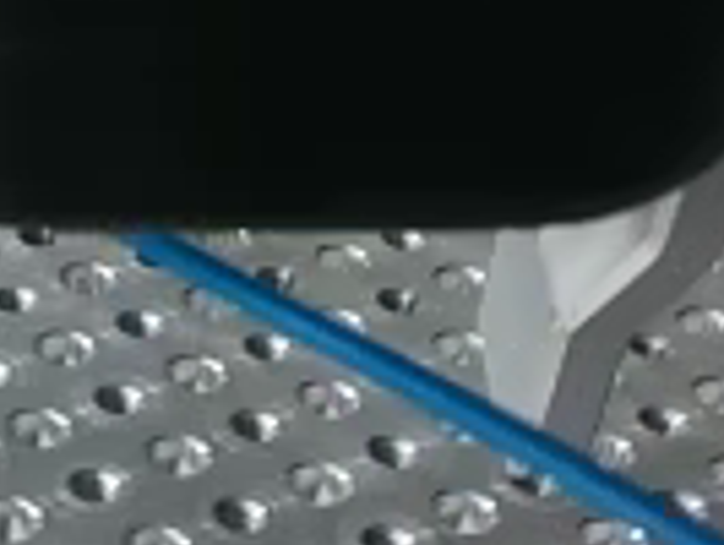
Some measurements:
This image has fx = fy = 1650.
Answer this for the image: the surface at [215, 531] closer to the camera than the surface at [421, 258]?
yes
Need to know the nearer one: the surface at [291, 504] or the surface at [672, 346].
the surface at [291, 504]
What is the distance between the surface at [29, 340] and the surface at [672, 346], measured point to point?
about 104 millimetres
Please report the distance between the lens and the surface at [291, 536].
about 219 millimetres
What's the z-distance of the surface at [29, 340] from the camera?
about 243 millimetres
